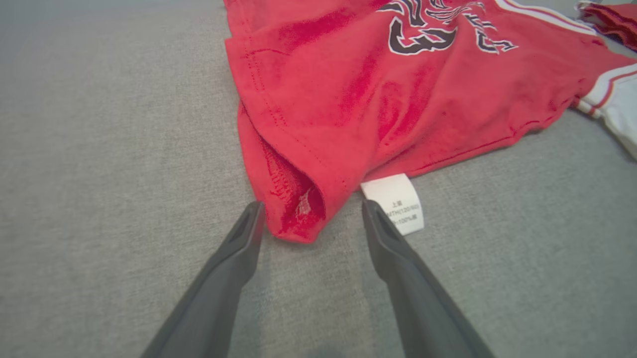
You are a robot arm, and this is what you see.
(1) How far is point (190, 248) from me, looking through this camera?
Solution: Estimated at 10.6 centimetres.
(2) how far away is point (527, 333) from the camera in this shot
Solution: Maybe 10.2 centimetres.
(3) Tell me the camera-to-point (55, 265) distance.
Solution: I'd estimate 9.8 centimetres.
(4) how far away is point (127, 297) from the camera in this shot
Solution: Roughly 9.5 centimetres from the viewpoint.
